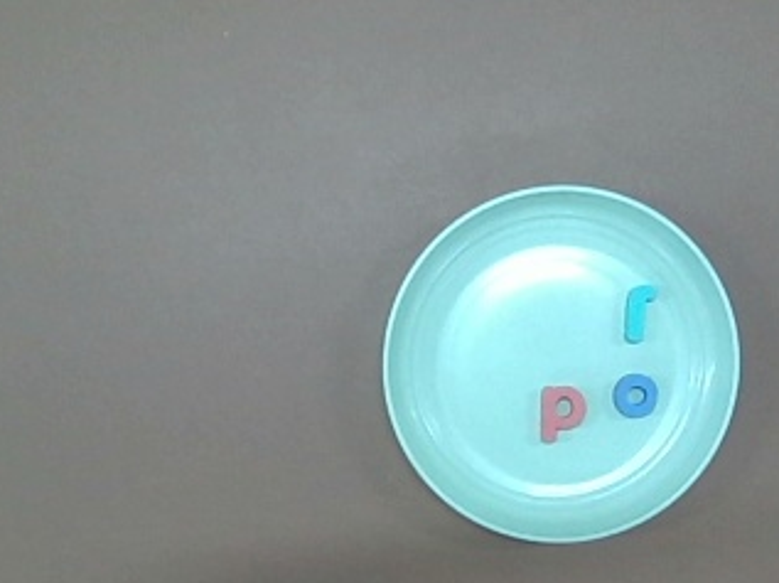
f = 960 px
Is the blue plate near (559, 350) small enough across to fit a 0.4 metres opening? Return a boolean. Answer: true
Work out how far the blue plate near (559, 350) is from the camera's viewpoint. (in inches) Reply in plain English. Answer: Seen from the camera, the blue plate near (559, 350) lies at a depth of 21.5 inches.
